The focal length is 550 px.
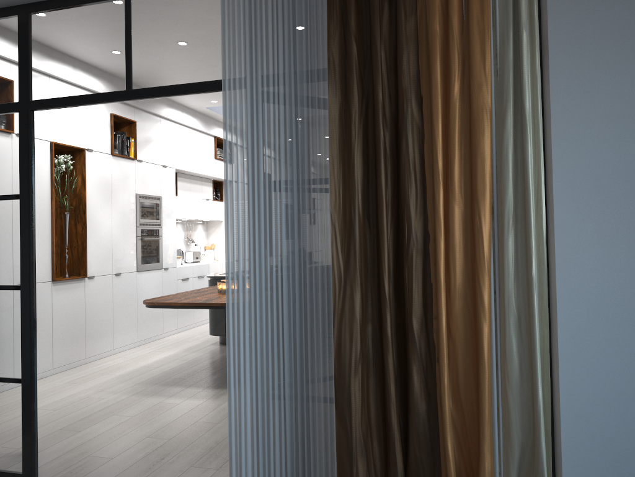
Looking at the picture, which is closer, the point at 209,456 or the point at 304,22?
the point at 304,22

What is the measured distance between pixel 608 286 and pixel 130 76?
97.5 inches

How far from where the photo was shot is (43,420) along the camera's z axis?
13.7 ft

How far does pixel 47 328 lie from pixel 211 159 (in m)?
4.29

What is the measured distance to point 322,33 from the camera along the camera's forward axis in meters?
2.36

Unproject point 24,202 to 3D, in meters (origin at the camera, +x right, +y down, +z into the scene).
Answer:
(-1.65, -0.12, 3.09)

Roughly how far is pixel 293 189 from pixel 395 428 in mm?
1060

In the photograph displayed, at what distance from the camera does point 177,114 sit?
316 inches

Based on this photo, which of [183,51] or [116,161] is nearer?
[183,51]

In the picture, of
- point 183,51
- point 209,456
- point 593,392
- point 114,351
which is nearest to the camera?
point 593,392

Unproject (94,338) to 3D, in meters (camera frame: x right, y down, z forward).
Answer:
(-2.53, 1.29, 6.24)

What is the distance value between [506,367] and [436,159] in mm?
837

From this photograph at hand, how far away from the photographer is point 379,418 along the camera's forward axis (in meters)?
2.17

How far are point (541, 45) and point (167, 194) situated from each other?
6281mm

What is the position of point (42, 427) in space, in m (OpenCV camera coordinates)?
(-2.02, 1.49, 4.03)

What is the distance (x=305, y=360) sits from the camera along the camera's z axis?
92.3 inches

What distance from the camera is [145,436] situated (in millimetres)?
3796

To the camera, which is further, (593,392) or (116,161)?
(116,161)

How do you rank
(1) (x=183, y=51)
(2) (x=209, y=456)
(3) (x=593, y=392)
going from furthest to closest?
(2) (x=209, y=456), (1) (x=183, y=51), (3) (x=593, y=392)

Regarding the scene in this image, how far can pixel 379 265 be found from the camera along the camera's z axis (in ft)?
7.18

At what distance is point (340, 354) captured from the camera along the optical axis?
214 cm

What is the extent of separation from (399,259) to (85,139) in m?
5.08

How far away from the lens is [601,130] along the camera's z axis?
2095mm
